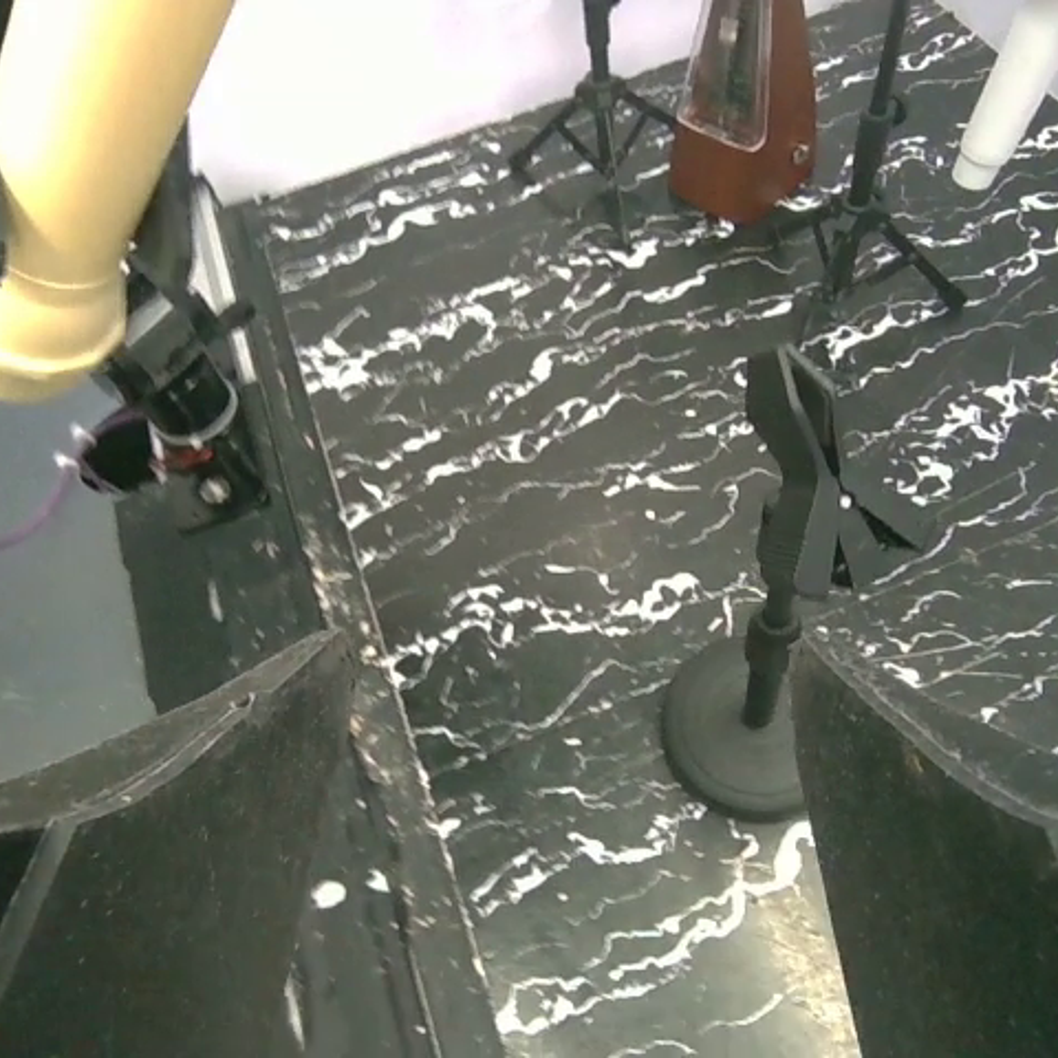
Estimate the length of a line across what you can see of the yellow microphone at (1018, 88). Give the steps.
True span ≈ 3.2 cm
Opposite edges: (991, 74), (1041, 101)
Span in the image = sqrt((1041 - 991)^2 + (101 - 74)^2) = 57 px
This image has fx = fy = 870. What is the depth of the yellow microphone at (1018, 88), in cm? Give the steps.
Distance = focal length * true span / span in the image = 870 * 3.2 / 57 = 48.8 cm
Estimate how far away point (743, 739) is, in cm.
49.3
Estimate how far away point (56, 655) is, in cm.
58.1
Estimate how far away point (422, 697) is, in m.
0.537
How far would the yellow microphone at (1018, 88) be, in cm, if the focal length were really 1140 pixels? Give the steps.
Distance = focal length * true span / span in the image = 1140 * 3.2 / 57 = 64.0 cm
